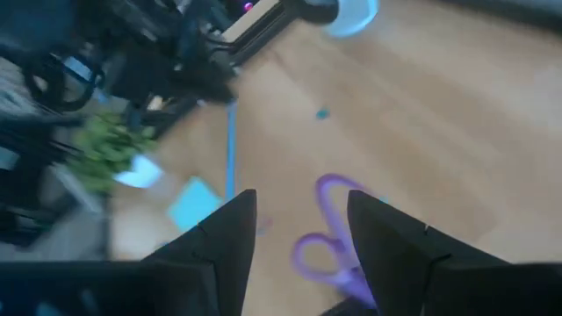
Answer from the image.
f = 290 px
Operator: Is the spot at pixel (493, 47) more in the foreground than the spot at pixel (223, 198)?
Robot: Yes.
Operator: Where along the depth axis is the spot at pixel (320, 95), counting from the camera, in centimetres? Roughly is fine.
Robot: Approximately 46 centimetres.
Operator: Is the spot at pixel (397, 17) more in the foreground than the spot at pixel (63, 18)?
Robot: No.
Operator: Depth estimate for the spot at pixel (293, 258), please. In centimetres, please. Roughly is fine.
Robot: Approximately 35 centimetres.
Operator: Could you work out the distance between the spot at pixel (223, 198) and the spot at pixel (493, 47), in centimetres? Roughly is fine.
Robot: Approximately 42 centimetres.
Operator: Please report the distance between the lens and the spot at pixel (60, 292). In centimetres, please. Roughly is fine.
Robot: Approximately 4 centimetres.
